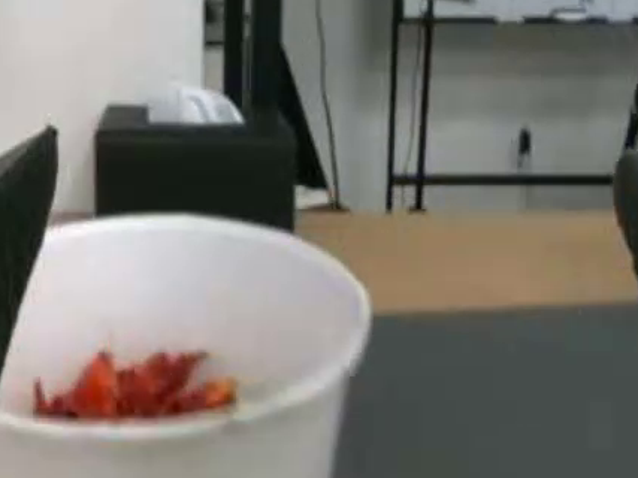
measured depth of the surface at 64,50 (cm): 78
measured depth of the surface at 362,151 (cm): 314
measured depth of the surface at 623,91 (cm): 335
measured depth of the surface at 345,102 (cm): 308
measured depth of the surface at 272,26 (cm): 95
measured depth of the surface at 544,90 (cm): 327
